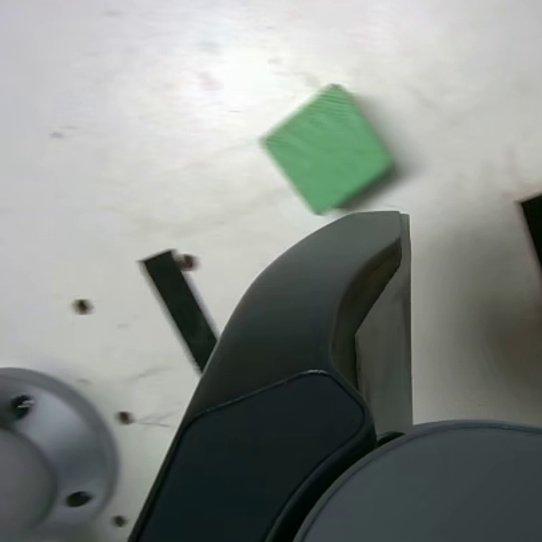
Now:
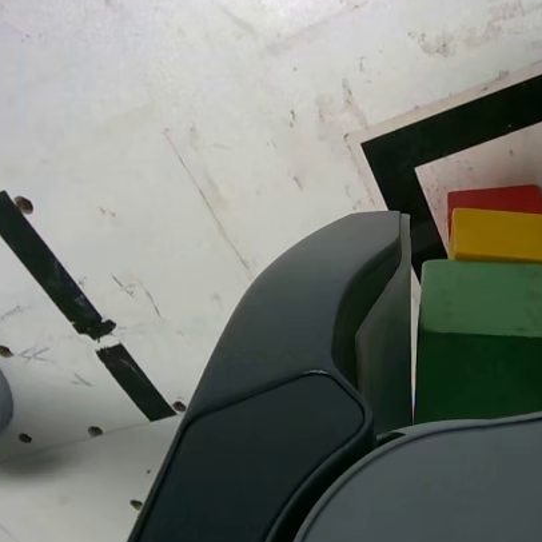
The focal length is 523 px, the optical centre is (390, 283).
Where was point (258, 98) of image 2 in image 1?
[431, 163]
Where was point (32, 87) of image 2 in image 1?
[226, 153]
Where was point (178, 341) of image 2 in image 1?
hidden
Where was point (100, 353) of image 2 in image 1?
hidden
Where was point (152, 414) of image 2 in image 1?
hidden
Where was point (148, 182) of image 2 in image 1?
hidden
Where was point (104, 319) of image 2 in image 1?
hidden
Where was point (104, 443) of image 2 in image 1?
hidden
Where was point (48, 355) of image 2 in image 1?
[172, 421]
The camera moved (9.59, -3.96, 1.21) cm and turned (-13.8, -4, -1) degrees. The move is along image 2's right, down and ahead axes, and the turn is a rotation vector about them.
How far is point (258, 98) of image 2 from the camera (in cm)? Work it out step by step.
In image 1: (431, 163)
Lens distortion: small
Without the rotation = (431, 163) rotated by (13.8, 4, 1) degrees = (477, 19)
Parallax in x = 477 − 258 = 219 px
Pixels from centre = 477 − 390 = 87 px
Depth = (focal length × move right − pixels from centre × move ahead) / parallax = (523 × 9.59 − 87 × 1.21) / 219 = (5015.57 − 105.27) / 219 = 4910.3 / 219 = 22.4 cm
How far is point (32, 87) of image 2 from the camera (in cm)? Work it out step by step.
In image 1: (226, 153)
Lens distortion: small
Without the rotation = (226, 153) rotated by (13.8, 4, 1) degrees = (255, 9)
Parallax in x = 255 − 32 = 223 px
Pixels from centre = 255 − 390 = -135 px
Depth = (focal length × move right − pixels from centre × move ahead) / parallax = (523 × 9.59 − (-135) × 1.21) / 223 = (5015.57 − (-163.35)) / 223 = 5178.92 / 223 = 23.2 cm
